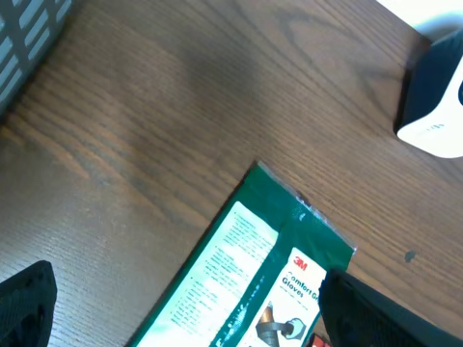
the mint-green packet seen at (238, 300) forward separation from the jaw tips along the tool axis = 123 millimetres
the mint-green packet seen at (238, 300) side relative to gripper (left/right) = Right
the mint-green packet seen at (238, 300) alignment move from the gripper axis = Right by 41 millimetres / down by 143 millimetres
